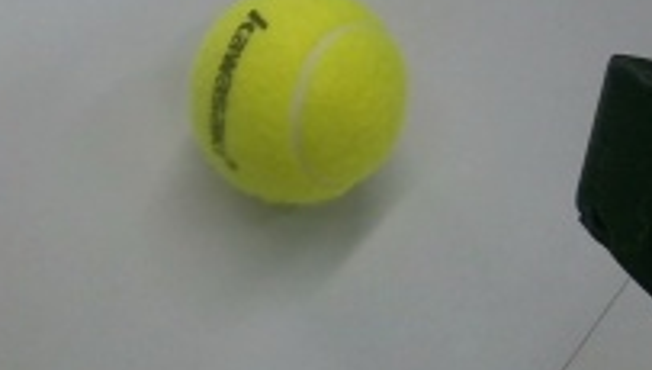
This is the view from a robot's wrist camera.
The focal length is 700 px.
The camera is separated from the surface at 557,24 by 29.5 centimetres.
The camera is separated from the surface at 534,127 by 26.4 centimetres.
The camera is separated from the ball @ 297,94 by 18.4 centimetres.
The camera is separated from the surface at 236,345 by 20.3 centimetres.
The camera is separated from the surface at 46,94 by 23.5 centimetres.
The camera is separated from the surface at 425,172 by 24.6 centimetres.
